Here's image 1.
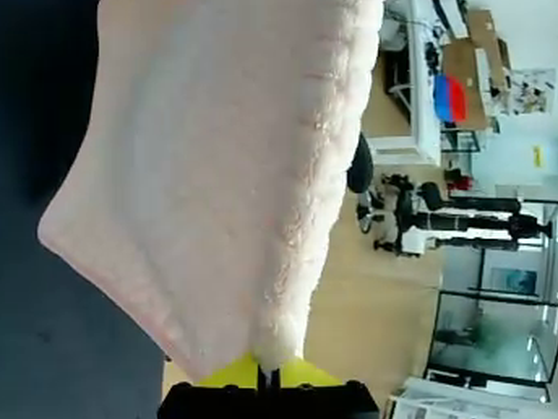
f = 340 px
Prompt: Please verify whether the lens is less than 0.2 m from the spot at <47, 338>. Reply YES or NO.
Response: NO

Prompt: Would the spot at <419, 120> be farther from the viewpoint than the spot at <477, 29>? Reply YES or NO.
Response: NO

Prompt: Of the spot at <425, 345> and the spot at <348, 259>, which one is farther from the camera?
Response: Looks like the spot at <425, 345>.

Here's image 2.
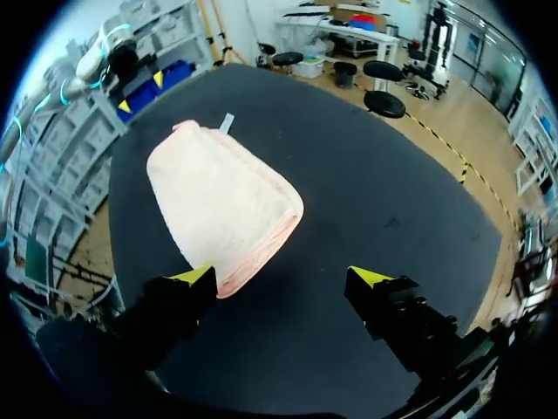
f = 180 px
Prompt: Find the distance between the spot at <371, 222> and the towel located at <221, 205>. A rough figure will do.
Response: roughly 0.2 m

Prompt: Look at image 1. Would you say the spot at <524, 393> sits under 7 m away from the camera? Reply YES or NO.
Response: YES

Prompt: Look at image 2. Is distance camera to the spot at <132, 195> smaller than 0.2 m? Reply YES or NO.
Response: NO

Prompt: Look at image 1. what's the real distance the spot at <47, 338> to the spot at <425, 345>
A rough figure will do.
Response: It comes to 4.4 m.

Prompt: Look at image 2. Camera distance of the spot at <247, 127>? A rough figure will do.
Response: 0.4 m.

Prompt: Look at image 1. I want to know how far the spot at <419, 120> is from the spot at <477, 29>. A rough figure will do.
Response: Best guess: 1.4 m.

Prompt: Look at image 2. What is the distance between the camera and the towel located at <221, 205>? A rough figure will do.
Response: Roughly 0.3 m.

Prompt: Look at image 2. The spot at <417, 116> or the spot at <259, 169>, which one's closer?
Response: The spot at <259, 169> is closer.

